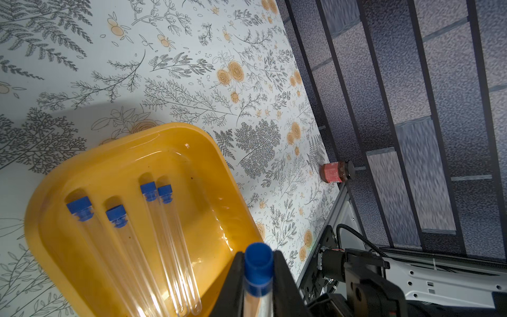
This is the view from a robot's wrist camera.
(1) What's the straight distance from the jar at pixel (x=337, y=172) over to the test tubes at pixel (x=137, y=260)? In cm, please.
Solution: 47.9
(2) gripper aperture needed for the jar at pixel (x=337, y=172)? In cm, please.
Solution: 5.5
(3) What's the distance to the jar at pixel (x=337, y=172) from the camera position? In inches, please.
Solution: 19.8
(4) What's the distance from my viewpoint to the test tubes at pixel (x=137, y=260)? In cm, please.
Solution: 19.8
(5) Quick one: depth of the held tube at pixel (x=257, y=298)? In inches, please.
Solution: 3.2
